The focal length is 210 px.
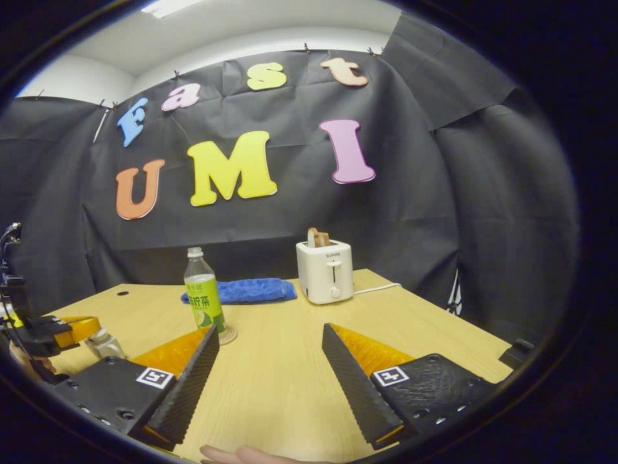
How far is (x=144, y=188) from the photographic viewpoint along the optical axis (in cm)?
71.0

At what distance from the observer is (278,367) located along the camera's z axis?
0.863 feet

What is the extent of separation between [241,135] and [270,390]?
89.7cm

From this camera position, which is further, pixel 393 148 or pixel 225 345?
pixel 393 148

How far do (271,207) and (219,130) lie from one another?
0.455 metres

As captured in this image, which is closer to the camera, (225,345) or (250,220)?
(225,345)

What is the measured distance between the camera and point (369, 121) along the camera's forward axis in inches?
27.90

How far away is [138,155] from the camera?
2.326ft

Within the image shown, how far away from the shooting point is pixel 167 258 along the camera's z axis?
0.702m

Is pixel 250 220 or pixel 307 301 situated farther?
pixel 250 220

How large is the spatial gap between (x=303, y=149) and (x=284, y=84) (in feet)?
1.449

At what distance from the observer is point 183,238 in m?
0.710

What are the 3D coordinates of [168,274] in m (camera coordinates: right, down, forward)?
(-0.583, 0.207, 0.704)

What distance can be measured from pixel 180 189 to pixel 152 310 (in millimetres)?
553

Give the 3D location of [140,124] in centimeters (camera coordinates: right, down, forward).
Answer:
(-89.2, -71.1, 70.7)

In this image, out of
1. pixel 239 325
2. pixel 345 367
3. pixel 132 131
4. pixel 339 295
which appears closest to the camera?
pixel 345 367

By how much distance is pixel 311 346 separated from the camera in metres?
0.327

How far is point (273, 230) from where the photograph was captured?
0.723 meters

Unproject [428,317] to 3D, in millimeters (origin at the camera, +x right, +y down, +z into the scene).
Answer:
(270, 201, 357)

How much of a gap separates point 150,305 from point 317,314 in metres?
0.523

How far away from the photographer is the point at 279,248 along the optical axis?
72.3 centimetres

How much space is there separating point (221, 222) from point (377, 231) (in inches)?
22.98

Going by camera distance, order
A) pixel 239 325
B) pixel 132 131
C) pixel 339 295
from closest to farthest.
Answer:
pixel 239 325
pixel 339 295
pixel 132 131
